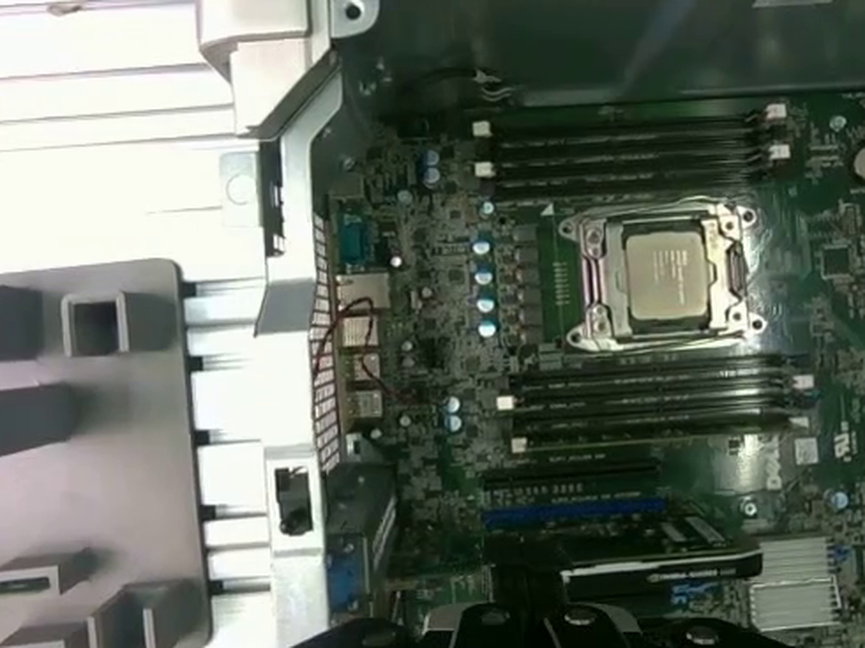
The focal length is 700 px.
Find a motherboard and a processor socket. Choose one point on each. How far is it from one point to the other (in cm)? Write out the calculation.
Motherboard: pixel (632, 345), depth ~ 35.6 cm
Processor socket: pixel (664, 265), depth ~ 35.3 cm
Offset in the image plane ~ 4.3 cm
Depth offset = 35.6 - 35.3 = 0.3 cm
Distance = sqrt(offset in the image plane**2 + depth offset**2) = sqrt(4.3**2 + 0.3**2) = 4.3 cm
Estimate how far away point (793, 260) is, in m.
0.36
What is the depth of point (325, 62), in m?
0.22
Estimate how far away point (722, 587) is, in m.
0.35
